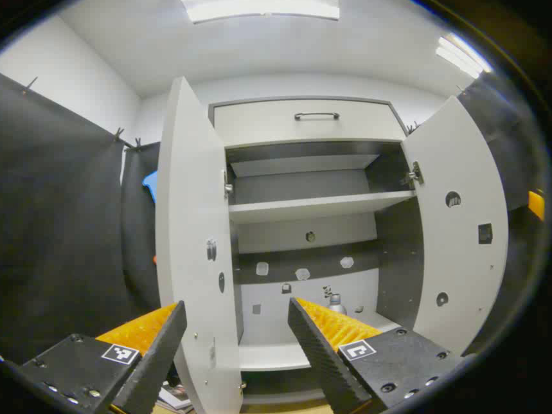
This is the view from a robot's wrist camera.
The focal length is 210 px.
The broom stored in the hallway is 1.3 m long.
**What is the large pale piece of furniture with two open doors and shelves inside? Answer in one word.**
Cabinet

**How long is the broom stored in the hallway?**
1.3 m

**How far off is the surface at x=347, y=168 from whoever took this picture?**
~703 mm.

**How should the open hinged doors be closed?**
Swing them shut gently

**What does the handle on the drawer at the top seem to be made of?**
Metal

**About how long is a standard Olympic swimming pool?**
A standard Olympic swimming pool is 50 metres long.

